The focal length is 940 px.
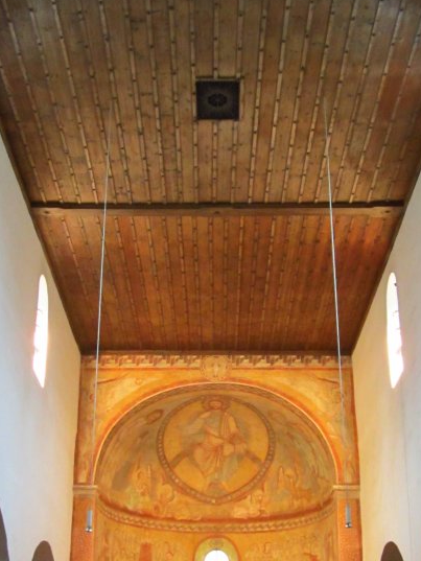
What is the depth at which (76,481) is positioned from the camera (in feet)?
59.0

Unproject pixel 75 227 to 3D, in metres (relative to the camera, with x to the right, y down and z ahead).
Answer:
(-2.10, -0.82, 14.93)

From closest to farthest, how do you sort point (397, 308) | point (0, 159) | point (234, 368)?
point (0, 159), point (397, 308), point (234, 368)

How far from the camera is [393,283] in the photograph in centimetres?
1508

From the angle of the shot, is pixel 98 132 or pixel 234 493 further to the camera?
pixel 234 493

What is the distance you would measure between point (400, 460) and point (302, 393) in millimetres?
5081

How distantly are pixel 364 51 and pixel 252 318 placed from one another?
24.4 feet

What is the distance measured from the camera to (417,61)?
11.5 m

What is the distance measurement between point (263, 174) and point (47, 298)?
4.33 m

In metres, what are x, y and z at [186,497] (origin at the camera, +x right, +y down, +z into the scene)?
(-0.54, 4.90, 20.97)

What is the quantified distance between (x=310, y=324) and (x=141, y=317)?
326cm

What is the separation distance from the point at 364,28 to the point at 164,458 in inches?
476

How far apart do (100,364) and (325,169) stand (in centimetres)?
747

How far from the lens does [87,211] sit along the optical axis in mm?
14496

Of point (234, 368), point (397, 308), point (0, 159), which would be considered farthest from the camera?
point (234, 368)

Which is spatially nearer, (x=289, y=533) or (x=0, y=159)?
(x=0, y=159)

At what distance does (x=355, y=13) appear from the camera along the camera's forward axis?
10956mm

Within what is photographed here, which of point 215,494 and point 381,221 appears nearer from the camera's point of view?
point 381,221

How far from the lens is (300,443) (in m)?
20.0

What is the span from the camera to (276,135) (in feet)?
42.5

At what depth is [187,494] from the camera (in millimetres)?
20917

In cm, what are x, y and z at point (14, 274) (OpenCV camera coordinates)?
(-269, -8, 1304)

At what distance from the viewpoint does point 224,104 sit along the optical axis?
40.6 ft
